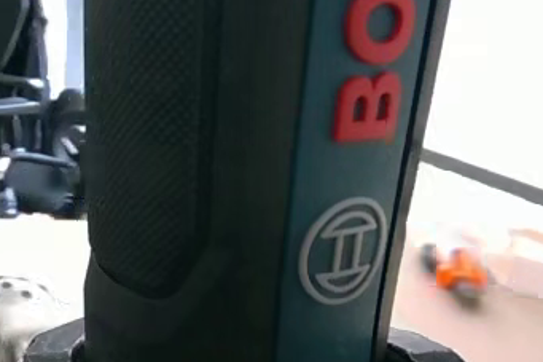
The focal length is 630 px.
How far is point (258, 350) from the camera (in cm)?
6.3
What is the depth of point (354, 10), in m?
0.054
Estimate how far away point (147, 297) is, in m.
0.064
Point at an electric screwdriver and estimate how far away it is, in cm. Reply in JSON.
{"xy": [265, 21], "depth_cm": 5.3}
